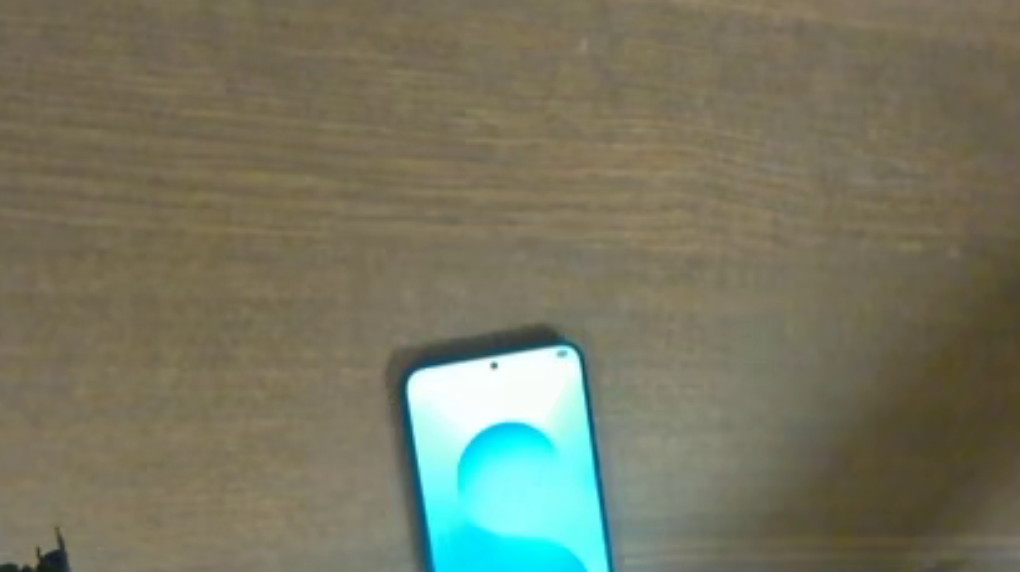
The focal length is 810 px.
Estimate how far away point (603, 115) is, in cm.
34.1
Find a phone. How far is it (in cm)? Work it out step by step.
Location: (496, 409)
Edges: (429, 561), (606, 533)
Apparent span = sqrt((606 - 429)^2 + (561 - 533)^2) = 179 px
Real span: about 7.4 cm
Depth = focal length * real span / apparent span = 810 * 7.4 / 179 = 33.5 cm
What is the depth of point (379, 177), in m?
0.32
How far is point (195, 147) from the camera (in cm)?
30.0
